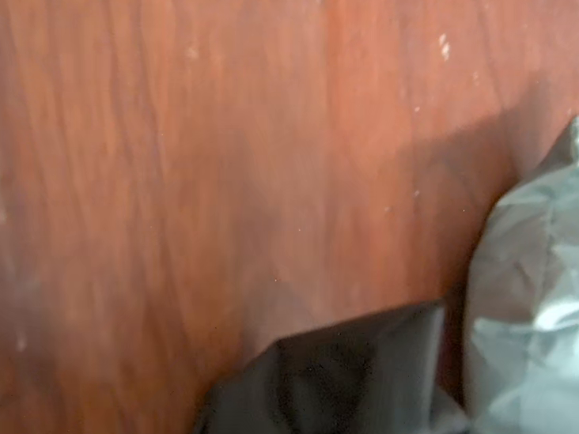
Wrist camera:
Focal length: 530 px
- What's the distance to point [530, 182] from the camera position? Round it.
- About 16 cm.
- How far off is point [531, 380] from whoever took this picture? Round it.
- About 13 cm.
- For point [447, 161] and point [141, 313], which is farther from the camera?
- Point [447, 161].
- Depth check: which is nearer the camera, point [89, 35] or point [467, 402]?
- Point [89, 35].
- distance from point [530, 182] to point [447, 161]? Round it.
- About 4 cm.
- Checking: how far is point [192, 156] from my camera right now? Round it.
- About 8 cm.
- What is the distance between point [531, 380] and point [141, 313], measured point to point? Round it.
- About 9 cm.
